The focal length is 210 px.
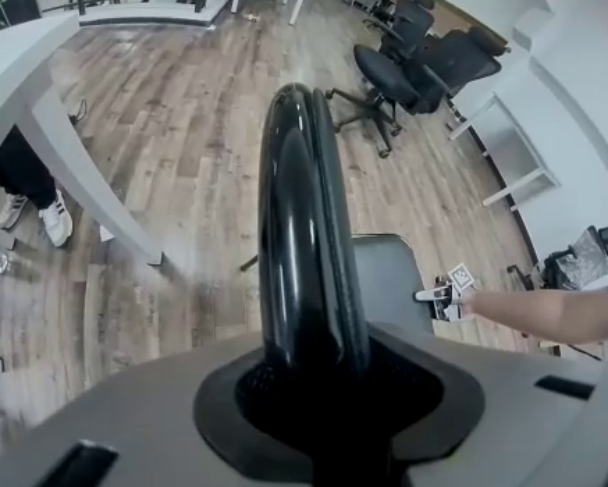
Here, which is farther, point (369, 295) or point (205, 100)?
point (205, 100)

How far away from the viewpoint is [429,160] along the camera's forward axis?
1546 mm

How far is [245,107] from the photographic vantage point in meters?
1.076

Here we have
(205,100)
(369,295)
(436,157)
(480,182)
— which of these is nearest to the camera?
(369,295)

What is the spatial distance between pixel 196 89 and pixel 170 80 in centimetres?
20.9

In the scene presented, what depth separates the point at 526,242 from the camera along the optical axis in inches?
72.06

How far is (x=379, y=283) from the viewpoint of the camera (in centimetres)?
52.9

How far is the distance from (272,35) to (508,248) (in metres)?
3.278

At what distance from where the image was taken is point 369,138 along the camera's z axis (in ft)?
4.439

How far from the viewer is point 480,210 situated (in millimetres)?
1598

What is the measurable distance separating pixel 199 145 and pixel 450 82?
149.4 centimetres

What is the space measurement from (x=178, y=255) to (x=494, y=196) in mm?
2521

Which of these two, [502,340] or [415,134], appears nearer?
[502,340]

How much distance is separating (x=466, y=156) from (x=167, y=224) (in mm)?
2909

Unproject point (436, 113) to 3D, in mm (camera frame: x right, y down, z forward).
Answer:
(1690, -1687, 2079)

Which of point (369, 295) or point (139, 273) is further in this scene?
point (139, 273)

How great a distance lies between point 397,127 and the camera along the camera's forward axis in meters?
1.430

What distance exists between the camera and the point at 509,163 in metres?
1.876

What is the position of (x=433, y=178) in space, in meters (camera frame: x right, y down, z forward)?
(1.057, -0.524, 1.466)

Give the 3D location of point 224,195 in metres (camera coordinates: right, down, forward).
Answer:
(-0.349, -0.204, 0.883)

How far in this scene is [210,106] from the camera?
1004mm

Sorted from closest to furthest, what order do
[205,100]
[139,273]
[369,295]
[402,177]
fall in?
[369,295]
[139,273]
[205,100]
[402,177]

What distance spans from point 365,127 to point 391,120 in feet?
0.736
